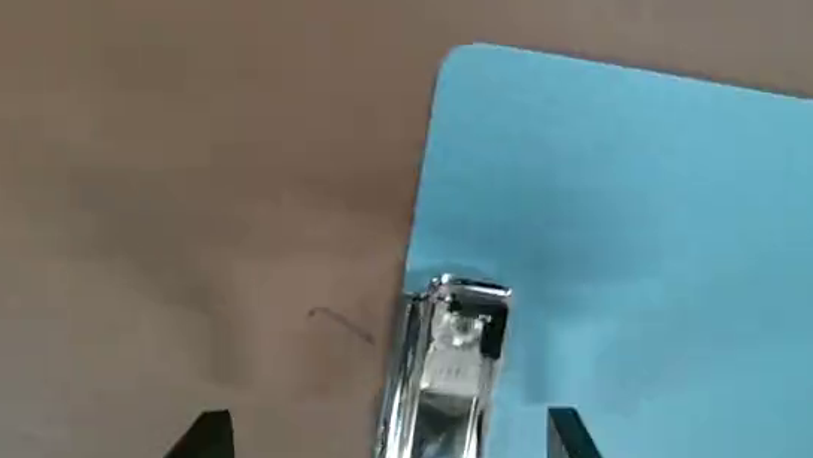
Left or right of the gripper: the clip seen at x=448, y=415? right
